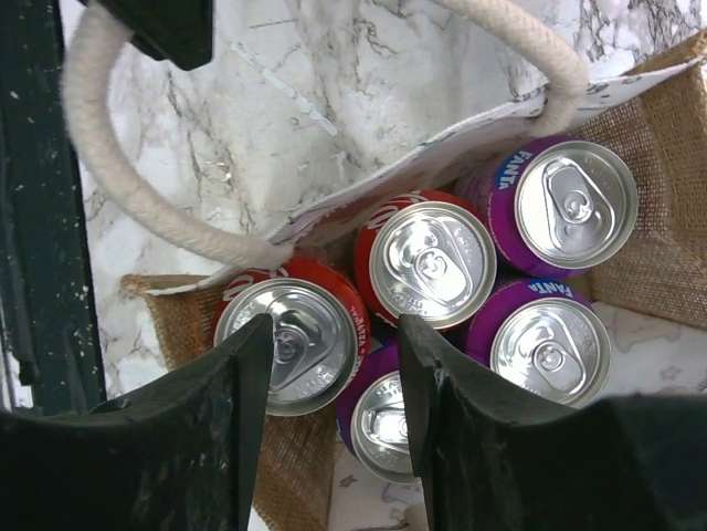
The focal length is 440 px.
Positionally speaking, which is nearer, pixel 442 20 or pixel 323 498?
pixel 323 498

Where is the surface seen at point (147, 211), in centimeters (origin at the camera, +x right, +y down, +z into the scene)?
(-5.4, -1.4, 11.1)

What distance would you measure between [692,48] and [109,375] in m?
0.356

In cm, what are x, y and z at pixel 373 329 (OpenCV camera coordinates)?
(0.8, 2.8, 19.9)

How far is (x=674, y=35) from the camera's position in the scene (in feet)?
0.948

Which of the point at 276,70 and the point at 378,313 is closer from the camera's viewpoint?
the point at 378,313

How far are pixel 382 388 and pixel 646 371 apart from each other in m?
0.124

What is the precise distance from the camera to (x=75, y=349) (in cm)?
29.9

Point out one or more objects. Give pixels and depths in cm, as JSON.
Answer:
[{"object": "red can", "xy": [304, 366], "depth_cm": 16.3}, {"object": "bag", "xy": [652, 122], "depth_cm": 16.5}, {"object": "purple can", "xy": [381, 437], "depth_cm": 19.0}]

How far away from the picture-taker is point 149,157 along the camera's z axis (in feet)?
0.948

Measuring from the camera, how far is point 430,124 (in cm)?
29.1

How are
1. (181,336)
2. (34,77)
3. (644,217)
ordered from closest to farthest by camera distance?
(181,336)
(644,217)
(34,77)

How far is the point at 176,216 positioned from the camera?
11.6 cm

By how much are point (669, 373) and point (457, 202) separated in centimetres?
12.1

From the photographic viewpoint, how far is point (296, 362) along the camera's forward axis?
0.162 metres

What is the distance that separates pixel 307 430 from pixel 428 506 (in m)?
0.123

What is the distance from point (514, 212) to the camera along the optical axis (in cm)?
18.5

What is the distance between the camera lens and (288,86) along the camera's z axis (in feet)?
0.941
